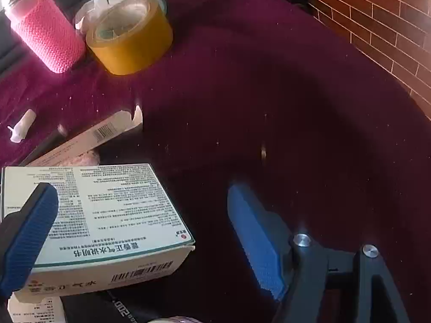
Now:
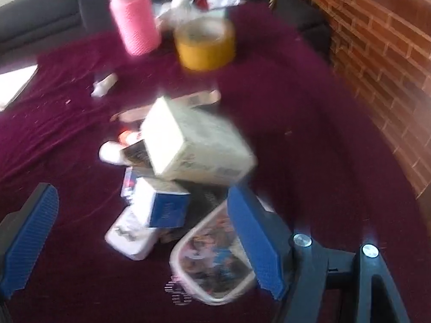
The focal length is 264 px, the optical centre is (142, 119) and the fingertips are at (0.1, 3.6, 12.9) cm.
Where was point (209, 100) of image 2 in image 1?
[132, 123]
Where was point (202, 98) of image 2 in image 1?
[117, 125]
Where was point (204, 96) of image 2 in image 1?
[121, 121]
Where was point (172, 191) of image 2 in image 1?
out of view
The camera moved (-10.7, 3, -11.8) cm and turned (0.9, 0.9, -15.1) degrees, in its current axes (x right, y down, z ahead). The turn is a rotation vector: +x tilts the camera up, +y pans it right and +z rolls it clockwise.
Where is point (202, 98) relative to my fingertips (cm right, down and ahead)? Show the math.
Match in image 1: (117, 125)
Lens distortion: small
Without the rotation = (117, 125) rotated by (-0.9, -0.9, 15.1) degrees = (112, 122)
Shift in x = 112 - 202 = -90 px
Pixels from centre = 112 - 142 = -30 px
Depth = (focal length × move right - pixels from centre × move ahead) / shift = (264 × (-10.7) - (-30) × (-11.8)) / (-90) = (-2824.8 - 354) / (-90) = -3178.8 / (-90) = 35.3 cm
Right of the camera ≈ 8.2 cm
Down from the camera ≈ -2.9 cm
From the fingertips = (right, down, depth) - fingertips = (8.2, -2.9, 35.3) - (0.1, 3.6, 12.9) = (8.1, -6.5, 22.4) cm
Between the fingers? no
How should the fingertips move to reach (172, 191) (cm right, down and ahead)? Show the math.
Match in image 1: out of view, so can't triangulate
Depth by eye ≈ 21.6 cm
Right of the camera ≈ 2.5 cm
Down from the camera ≈ 6.1 cm
From the fingertips = (right, down, depth) - fingertips = (2.5, 6.1, 21.6) - (0.1, 3.6, 12.9) = (2.4, 2.5, 8.7) cm
Between the fingers? no
